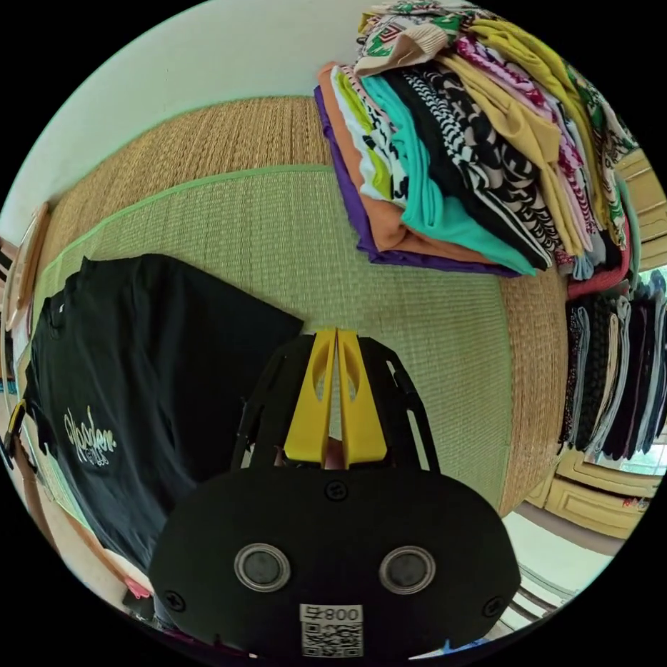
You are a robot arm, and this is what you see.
[request] How far is pixel (449, 435) to pixel (219, 208), in m? Round it. Digits only.
[reply] 0.45
[request] Does pixel (373, 168) appear closer to the camera than pixel (442, 406) in this picture? Return a boolean.
[reply] true
[request] Please determine how far apart pixel (373, 168) and pixel (207, 188) are. (in m) Round it. Digits only.
[reply] 0.23
[request] How far does pixel (464, 316) lie from the point of view of this shot, in m? Round it. Digits only.
[reply] 0.25
[request] If I'm looking through this camera, how far away is pixel (207, 188), in m? Round it. Digits only.
[reply] 0.21
[request] Looking at this photo, what's the depth of pixel (219, 208), in m? Round it. Digits only.
[reply] 0.21
[request] Could you work out the distance between pixel (464, 316) and pixel (421, 270), in m? Round it. Digits only.
[reply] 0.09
[request] What's the distance from my viewpoint to pixel (449, 435), in m? Round it. Digits only.
[reply] 0.24
